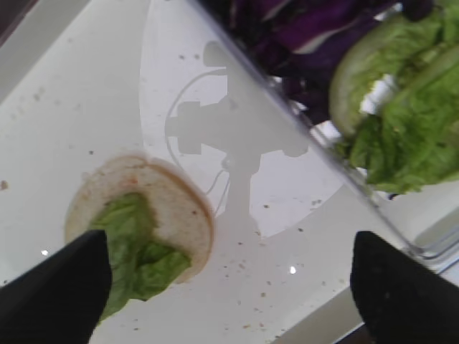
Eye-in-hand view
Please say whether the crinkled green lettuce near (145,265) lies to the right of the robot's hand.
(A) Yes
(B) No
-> (B) No
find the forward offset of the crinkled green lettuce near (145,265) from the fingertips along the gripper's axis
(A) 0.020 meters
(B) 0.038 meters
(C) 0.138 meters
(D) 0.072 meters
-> (D) 0.072 meters
